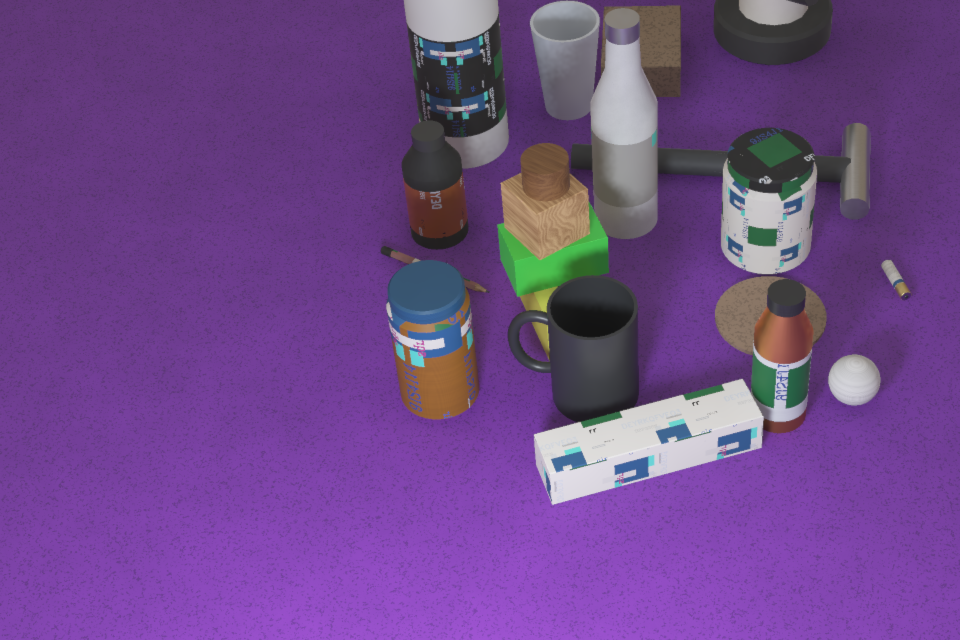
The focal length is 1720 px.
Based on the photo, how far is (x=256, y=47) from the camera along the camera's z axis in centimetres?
187.3

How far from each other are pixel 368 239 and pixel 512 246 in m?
0.211

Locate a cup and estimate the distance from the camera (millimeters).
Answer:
[566,56], 1678 millimeters

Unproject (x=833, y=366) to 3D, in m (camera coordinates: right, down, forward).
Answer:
(0.297, 0.039, 1.442)

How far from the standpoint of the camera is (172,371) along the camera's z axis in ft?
5.055

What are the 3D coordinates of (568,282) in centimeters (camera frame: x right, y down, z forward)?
(7.4, -3.1, 143.2)

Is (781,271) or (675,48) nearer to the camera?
(781,271)

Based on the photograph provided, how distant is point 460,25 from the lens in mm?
1583

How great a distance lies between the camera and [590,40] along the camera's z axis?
1675mm

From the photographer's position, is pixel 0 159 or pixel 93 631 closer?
pixel 93 631

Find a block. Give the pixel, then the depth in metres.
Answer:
[545,217], 1.437 metres

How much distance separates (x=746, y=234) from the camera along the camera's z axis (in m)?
1.536

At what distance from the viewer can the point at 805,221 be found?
5.029ft

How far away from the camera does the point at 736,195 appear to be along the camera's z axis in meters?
1.514

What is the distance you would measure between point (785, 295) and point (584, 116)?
1.512ft

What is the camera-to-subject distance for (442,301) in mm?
1388

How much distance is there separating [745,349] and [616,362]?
0.152 m

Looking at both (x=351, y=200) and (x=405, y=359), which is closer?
(x=405, y=359)

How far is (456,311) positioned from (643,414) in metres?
0.176
